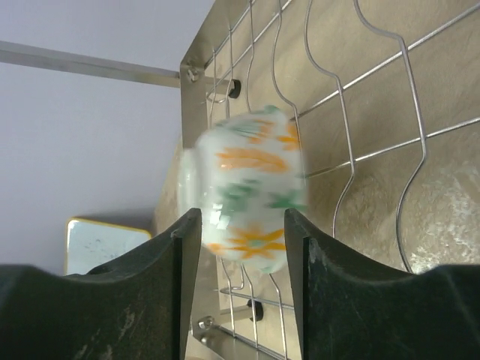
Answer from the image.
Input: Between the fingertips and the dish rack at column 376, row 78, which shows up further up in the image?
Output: The dish rack at column 376, row 78.
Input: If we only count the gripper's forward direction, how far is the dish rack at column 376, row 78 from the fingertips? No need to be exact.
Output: 0.09 m.
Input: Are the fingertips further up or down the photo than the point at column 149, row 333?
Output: Up.
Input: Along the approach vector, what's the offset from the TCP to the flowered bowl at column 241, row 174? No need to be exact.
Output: 0.02 m.
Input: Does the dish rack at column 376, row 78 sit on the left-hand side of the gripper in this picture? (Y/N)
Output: N.
